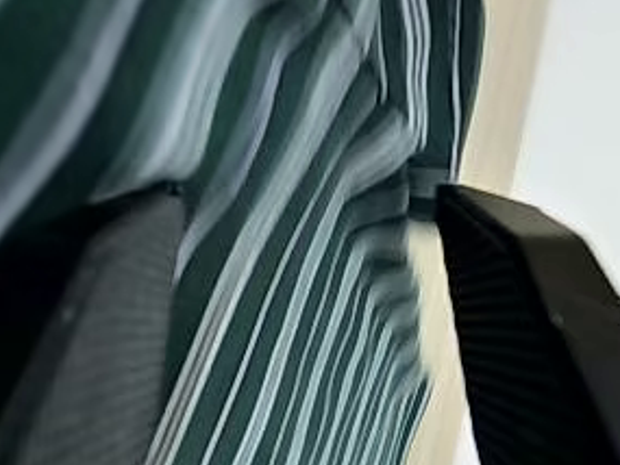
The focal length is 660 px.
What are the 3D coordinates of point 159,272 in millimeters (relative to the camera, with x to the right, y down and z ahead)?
(-20, 5, 88)

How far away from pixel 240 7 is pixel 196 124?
0.072ft

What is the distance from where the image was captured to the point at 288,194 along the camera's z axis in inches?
5.68

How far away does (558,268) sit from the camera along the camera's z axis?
7.2 centimetres

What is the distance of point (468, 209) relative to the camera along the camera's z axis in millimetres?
85

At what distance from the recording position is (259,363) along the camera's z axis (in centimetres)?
15.5

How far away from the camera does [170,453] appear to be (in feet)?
0.416

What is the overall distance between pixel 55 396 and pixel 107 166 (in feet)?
0.125

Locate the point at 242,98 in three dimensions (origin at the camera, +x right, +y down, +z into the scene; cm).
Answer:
(-1.2, -2.4, 11.7)

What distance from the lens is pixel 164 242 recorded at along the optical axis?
3.44 inches

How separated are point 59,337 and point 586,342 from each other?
0.050 m

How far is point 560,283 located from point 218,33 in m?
0.066

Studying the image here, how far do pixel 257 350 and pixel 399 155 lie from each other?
75 millimetres

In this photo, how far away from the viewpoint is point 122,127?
0.303ft

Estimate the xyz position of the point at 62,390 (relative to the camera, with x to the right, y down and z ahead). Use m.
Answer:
(-0.024, 0.015, 0.064)

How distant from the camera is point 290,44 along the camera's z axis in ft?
0.415

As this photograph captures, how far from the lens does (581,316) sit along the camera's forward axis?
2.63 inches
